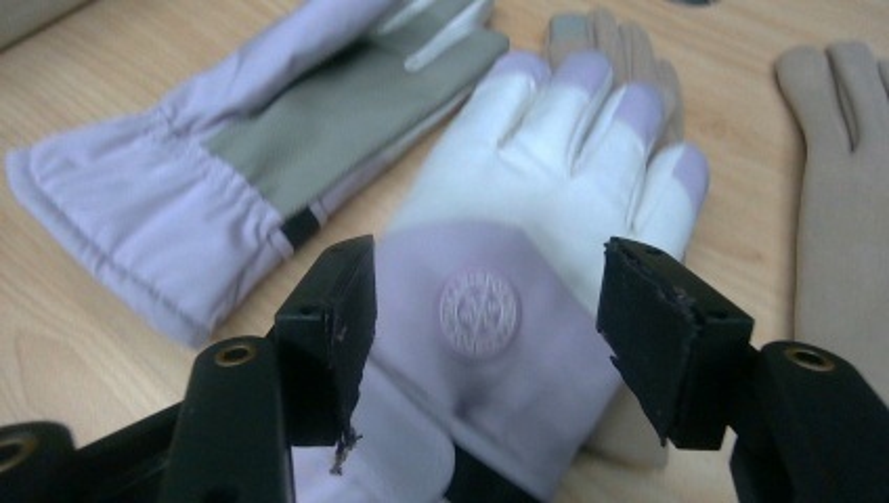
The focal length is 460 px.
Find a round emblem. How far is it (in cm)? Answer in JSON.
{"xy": [479, 309], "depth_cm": 15.0}
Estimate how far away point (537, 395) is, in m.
0.146
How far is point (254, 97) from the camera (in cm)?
20.1
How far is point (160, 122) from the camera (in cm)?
19.9
